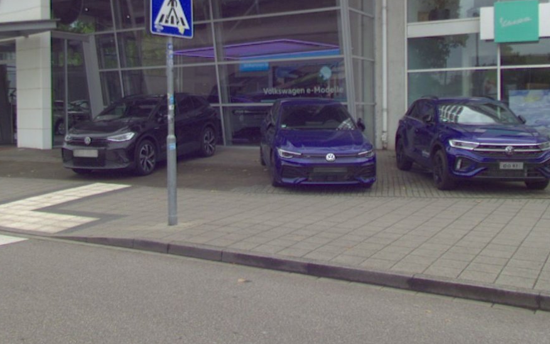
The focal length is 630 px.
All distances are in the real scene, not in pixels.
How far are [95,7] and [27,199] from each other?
36.3ft

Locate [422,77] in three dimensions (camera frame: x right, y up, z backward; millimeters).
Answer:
(3804, 2411, -16510)

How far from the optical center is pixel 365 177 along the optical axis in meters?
10.4

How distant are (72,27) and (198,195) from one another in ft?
41.0

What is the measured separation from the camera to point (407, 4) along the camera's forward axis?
1575cm

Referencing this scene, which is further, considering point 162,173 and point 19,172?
point 19,172

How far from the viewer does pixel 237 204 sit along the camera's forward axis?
9.46 metres

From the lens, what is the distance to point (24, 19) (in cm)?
1705

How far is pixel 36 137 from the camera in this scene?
1700 cm

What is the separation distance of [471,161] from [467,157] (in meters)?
0.09

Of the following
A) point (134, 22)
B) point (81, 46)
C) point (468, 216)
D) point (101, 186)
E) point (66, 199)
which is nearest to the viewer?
point (468, 216)

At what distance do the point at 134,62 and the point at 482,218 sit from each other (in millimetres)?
14598

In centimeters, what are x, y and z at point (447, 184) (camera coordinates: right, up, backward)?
(284, -17, -1067)

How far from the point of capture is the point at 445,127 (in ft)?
36.0

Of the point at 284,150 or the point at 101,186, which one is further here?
the point at 101,186

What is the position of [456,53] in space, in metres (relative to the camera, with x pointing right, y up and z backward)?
(5.15, 3.33, -18.15)

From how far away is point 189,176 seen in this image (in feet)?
41.0

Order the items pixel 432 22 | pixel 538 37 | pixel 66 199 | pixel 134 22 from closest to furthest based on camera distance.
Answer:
pixel 66 199
pixel 538 37
pixel 432 22
pixel 134 22

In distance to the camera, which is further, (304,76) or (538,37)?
(304,76)

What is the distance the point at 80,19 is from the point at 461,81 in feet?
40.3

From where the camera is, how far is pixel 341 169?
1028cm

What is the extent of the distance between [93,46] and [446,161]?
39.2ft

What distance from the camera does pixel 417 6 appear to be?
53.5 ft
